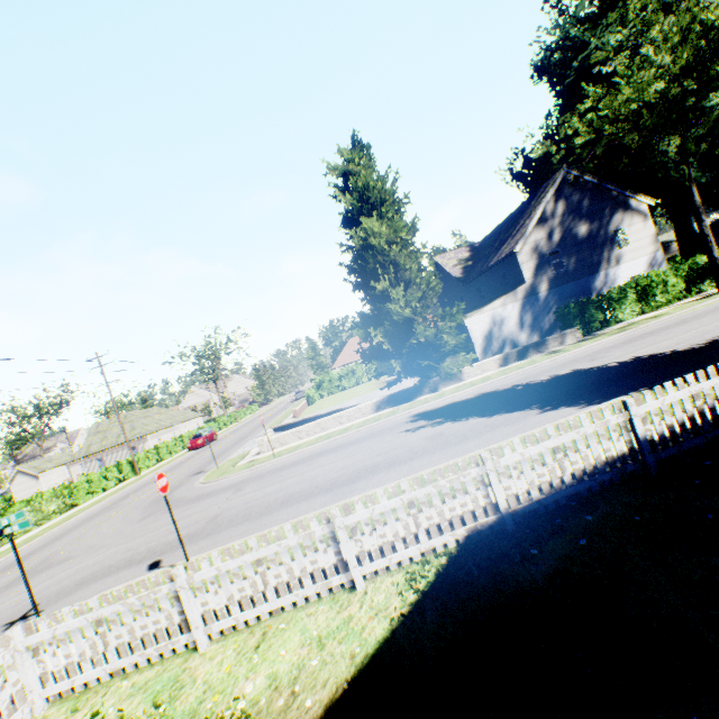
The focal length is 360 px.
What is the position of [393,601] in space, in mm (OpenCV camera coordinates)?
(477, 3372, 5008)

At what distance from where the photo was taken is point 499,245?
29703 mm

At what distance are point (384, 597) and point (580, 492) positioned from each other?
3503mm

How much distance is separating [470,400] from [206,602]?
1286 centimetres

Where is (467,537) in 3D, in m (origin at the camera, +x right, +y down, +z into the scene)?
(1.74, 2.86, 5.77)

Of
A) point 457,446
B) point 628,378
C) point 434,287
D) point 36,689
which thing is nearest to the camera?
point 36,689

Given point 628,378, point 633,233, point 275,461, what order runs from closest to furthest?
point 628,378 < point 275,461 < point 633,233

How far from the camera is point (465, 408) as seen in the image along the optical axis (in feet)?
48.4

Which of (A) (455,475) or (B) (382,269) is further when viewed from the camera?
(B) (382,269)

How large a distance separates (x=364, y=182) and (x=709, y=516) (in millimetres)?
20530

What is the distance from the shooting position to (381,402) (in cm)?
2102

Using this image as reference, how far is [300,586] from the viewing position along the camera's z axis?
5.98 m

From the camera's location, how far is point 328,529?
5543mm

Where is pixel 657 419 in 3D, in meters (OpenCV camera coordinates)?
(4.87, 0.98, 5.87)

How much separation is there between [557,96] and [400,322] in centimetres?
2951

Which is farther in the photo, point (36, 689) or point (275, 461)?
point (275, 461)

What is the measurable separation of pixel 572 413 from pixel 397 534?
6853 mm

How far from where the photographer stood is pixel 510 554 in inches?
202

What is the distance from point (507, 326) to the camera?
25078 millimetres

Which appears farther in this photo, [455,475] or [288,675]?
[455,475]

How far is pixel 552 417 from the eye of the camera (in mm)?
10148

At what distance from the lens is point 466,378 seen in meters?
21.3

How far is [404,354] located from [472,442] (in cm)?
1103
